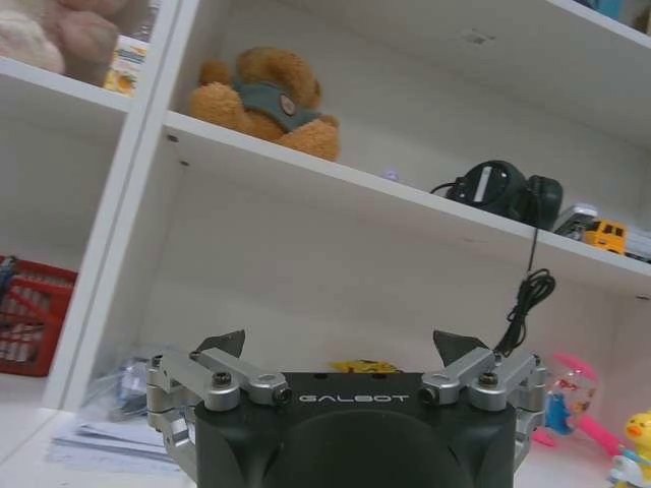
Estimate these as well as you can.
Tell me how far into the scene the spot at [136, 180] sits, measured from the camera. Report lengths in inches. Approximately 17.2 inches
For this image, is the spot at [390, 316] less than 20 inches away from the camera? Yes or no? No
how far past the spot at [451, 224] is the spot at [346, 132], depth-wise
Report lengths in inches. Approximately 6.1 inches
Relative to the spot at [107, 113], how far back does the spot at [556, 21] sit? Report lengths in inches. Approximately 5.5 inches
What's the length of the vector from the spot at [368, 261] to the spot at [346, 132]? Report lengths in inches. Approximately 9.6 inches
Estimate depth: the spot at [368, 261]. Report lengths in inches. Approximately 29.2 inches
